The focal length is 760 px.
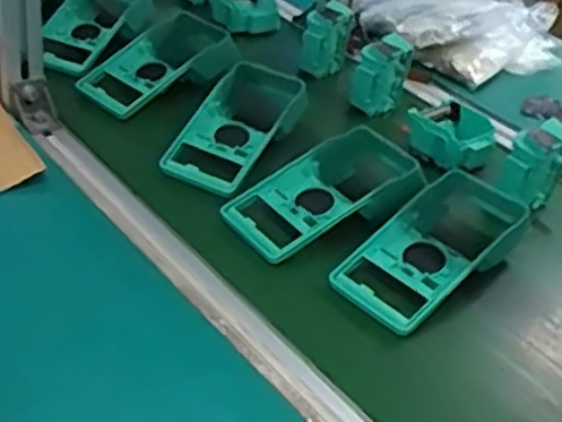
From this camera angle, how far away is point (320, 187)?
725 mm

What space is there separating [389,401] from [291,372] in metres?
0.094

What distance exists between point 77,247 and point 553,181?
0.468 meters

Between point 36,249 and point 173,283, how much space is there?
143mm

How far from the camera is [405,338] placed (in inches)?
24.05

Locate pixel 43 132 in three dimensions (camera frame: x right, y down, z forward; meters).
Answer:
(-0.240, -0.079, 0.757)

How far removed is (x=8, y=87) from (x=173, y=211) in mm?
209

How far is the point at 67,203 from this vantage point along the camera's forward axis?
2.200ft

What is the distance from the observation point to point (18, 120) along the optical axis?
2.484ft

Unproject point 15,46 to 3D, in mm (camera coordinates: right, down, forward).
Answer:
(-262, -162, 739)

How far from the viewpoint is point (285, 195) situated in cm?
70.6

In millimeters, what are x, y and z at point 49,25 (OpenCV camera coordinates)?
(-285, -228, 929)

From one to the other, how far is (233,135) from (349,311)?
23.7 cm

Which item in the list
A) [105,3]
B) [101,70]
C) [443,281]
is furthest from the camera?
[105,3]

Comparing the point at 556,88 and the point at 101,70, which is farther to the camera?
the point at 556,88

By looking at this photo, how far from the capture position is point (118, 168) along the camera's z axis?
2.508 feet

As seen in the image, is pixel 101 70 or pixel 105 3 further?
pixel 105 3

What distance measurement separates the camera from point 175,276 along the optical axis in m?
0.611

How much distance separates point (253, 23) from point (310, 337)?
537mm

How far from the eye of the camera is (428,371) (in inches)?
23.48

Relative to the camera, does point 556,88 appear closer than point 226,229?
No

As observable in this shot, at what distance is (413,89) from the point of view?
937mm

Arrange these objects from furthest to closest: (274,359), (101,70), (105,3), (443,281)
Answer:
(105,3) → (101,70) → (443,281) → (274,359)
